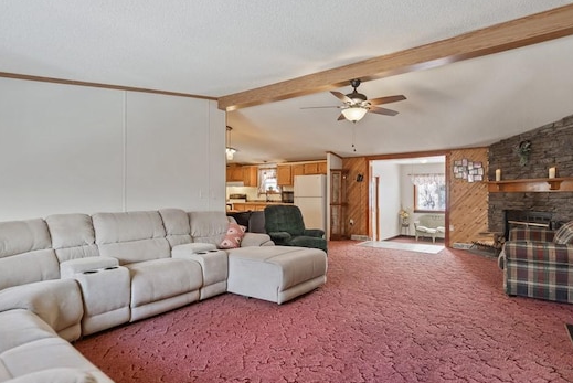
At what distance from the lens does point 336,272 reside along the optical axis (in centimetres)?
485

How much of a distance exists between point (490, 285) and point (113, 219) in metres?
4.57

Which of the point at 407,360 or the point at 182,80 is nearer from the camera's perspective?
the point at 407,360

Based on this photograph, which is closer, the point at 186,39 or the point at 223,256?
the point at 186,39

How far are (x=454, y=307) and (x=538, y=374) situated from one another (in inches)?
49.4

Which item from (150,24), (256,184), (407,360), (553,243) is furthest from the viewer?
(256,184)

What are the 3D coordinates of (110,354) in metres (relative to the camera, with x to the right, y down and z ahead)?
(-1.27, 1.20, 2.53)

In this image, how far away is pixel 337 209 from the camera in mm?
8345

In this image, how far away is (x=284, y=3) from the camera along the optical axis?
93.2 inches

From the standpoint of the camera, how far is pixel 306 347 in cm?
253

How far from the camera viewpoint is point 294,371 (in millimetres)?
2200

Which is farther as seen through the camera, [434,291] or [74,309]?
[434,291]

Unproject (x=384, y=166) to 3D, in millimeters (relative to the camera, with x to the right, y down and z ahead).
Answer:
(2760, -706, 9038)

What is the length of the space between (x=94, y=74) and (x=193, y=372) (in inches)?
131

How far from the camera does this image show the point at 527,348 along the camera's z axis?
2.38 m

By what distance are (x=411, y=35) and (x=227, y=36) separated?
5.24 ft

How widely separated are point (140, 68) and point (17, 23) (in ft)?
3.62

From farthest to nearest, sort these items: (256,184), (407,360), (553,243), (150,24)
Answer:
1. (256,184)
2. (553,243)
3. (150,24)
4. (407,360)

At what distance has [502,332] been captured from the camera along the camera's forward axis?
266 cm

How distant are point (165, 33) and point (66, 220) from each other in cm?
209

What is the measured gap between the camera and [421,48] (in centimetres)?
304

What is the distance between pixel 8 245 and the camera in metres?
3.02

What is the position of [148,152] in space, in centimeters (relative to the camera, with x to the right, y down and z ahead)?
(-180, -51, 455)
